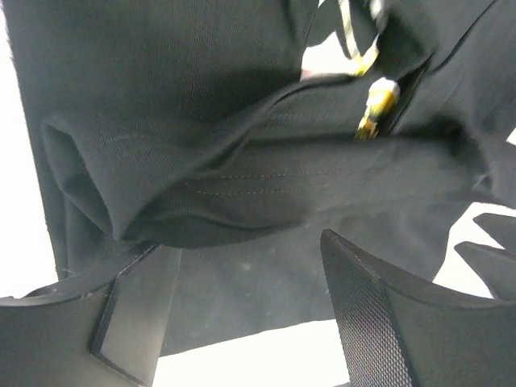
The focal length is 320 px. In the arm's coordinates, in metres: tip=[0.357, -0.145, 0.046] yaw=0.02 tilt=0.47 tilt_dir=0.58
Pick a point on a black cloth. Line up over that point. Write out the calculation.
Black cloth: pixel (180, 135)
Going straight down, the gripper lands at: (248, 234)
Offset right in the picture ≈ -0.022 m
Offset up in the picture ≈ 0.046 m
Picture right, in the arm's axes = (cos(yaw), sin(yaw)) = (cos(0.02), sin(0.02)) = (1.000, 0.020)
Picture up, in the arm's axes = (-sin(yaw), cos(yaw)) = (-0.020, 1.000)
Move = offset right * picture right + offset up * picture up = -0.022 * (1.000, 0.020) + 0.046 * (-0.020, 1.000) = (-0.023, 0.046) m
Target = tip + move = (0.357, -0.145) + (-0.023, 0.046) = (0.334, -0.099) m
Distance to move = sqrt((-0.023)^2 + 0.046^2) = 0.051 m
Already lined up (within 0.02 m)? 0.051 >= 0.02, so no
